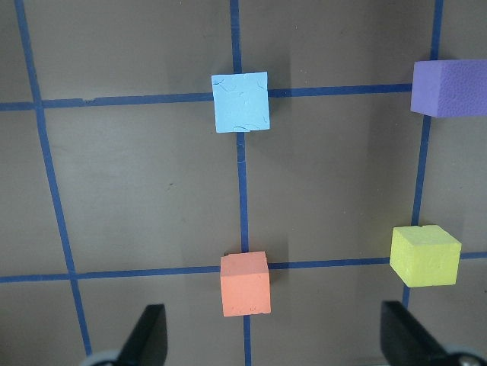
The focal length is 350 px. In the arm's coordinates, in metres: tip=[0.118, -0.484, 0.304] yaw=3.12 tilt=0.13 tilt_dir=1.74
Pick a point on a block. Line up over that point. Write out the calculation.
Block: pixel (424, 253)
Going straight down, the gripper lands at: (248, 170)
Error right in the picture ≈ 0.215 m
Error up in the picture ≈ -0.098 m
Picture right, in the arm's axes = (cos(yaw), sin(yaw)) = (cos(3.12), sin(3.12)) = (-1.000, 0.022)
Picture up, in the arm's axes = (-sin(yaw), cos(yaw)) = (-0.022, -1.000)
Move = error right * picture right + error up * picture up = 0.215 * (-1.000, 0.022) + (-0.098) * (-0.022, -1.000) = (-0.213, 0.103) m
Goal = tip + move = (0.118, -0.484) + (-0.213, 0.103) = (-0.095, -0.381) m
Distance to move = sqrt((-0.213)^2 + 0.103^2) = 0.237 m
Lined up to begin with (within 0.02 m)? 0.237 >= 0.02, so no
